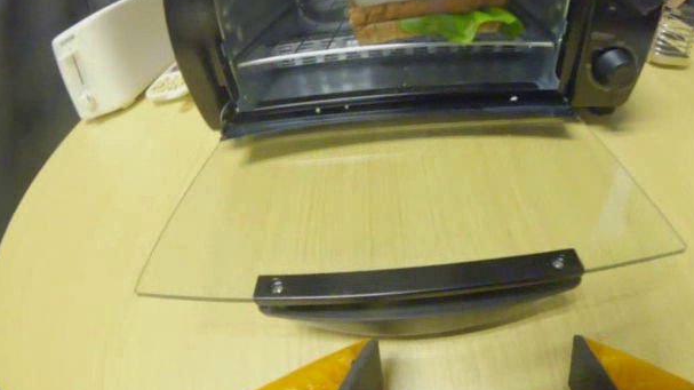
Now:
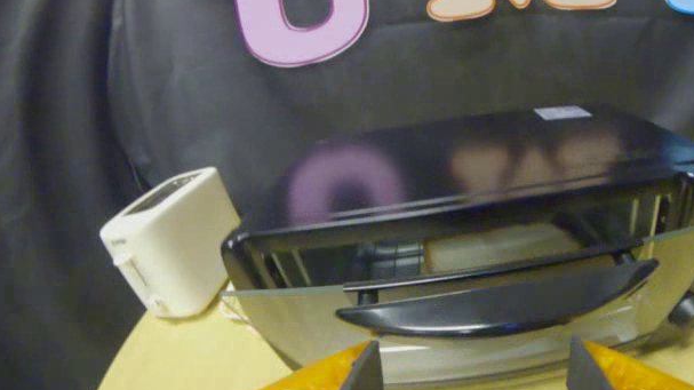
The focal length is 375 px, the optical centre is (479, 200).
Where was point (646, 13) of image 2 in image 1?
out of view
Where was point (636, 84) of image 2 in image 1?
out of view
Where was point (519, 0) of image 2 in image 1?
out of view
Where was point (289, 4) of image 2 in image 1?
out of view
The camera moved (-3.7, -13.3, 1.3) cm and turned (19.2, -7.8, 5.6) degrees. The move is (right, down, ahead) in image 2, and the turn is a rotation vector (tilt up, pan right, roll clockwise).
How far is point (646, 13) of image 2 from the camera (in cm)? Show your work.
In image 1: out of view, so can't triangulate
Depth by eye: about 61.2 cm
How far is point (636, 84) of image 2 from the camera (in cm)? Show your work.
In image 1: out of view, so can't triangulate
Depth by eye: about 68.9 cm
